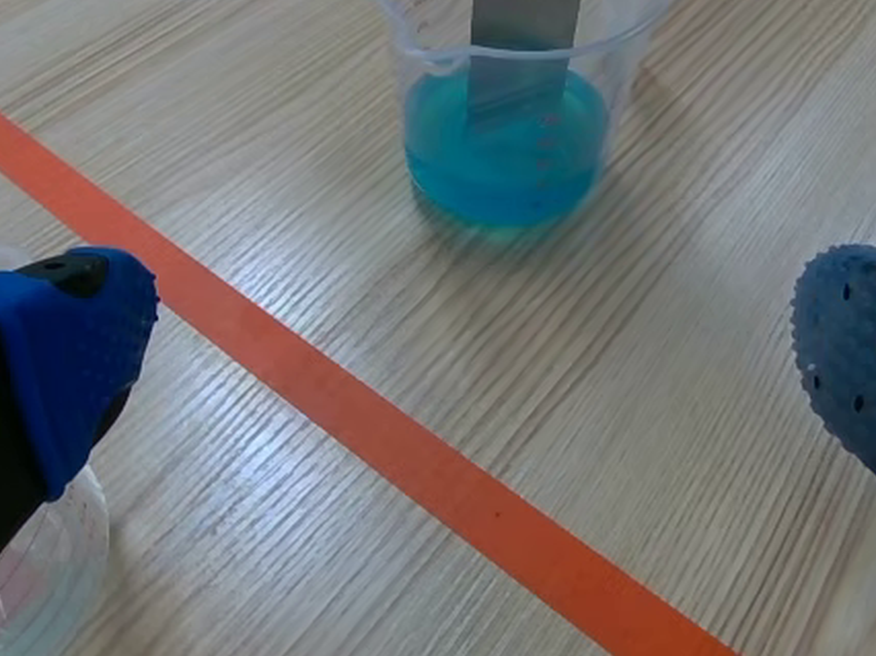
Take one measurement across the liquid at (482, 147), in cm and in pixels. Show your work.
True size ≈ 6.7 cm
Edges: (405, 146), (602, 150)
Size in the image = sqrt((602 - 405)^2 + (150 - 146)^2) = 197 px
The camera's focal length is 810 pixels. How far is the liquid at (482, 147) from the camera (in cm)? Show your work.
Distance from the camera = focal length * true size / size in the image = 810 * 6.7 / 197 = 27.5 cm
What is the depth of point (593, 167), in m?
0.281
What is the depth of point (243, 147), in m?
0.327
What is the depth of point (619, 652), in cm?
20.0
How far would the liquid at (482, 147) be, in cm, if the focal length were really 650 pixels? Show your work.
Distance from the camera = focal length * true size / size in the image = 650 * 6.7 / 197 = 22.1 cm
